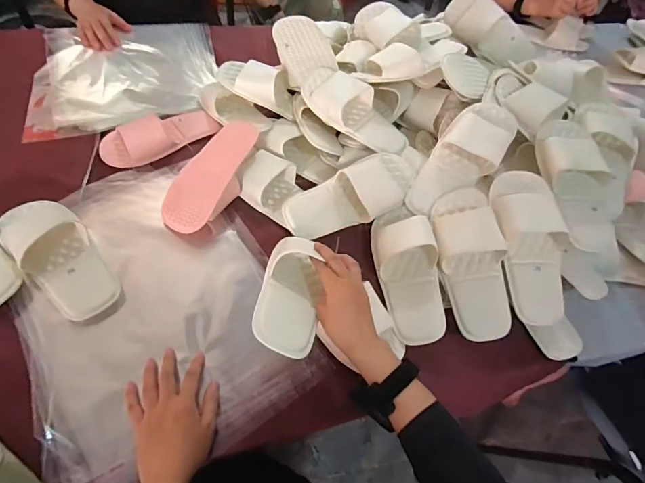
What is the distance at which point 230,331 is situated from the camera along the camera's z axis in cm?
54.9

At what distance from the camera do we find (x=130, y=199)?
64.6 cm

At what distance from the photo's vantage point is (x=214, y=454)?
0.468 meters

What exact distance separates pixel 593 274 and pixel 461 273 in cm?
21.3

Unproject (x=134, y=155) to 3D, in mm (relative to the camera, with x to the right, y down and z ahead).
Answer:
(-329, -150, 674)

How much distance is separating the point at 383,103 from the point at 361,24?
0.178 meters

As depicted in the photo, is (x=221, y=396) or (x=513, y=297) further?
(x=513, y=297)

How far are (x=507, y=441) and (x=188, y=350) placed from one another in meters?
0.991

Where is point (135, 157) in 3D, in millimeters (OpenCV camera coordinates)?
(-327, -148, 676)

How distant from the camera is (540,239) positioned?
575 mm

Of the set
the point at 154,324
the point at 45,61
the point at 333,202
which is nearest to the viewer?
the point at 154,324

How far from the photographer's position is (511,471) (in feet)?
3.372

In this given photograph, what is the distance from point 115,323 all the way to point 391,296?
0.402 m

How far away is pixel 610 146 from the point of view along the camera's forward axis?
68.5cm

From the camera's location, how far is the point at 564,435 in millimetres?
1096

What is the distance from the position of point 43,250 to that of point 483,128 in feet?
2.312

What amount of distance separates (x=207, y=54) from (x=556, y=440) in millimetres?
1387

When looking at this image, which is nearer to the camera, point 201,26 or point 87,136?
point 87,136

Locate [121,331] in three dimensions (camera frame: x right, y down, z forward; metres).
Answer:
(-0.281, 0.126, 0.539)

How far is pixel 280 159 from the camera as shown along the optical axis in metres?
0.701

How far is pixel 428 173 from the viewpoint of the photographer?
2.131ft

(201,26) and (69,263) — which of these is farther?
(201,26)

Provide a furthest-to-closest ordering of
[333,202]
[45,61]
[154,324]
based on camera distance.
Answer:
[45,61]
[333,202]
[154,324]
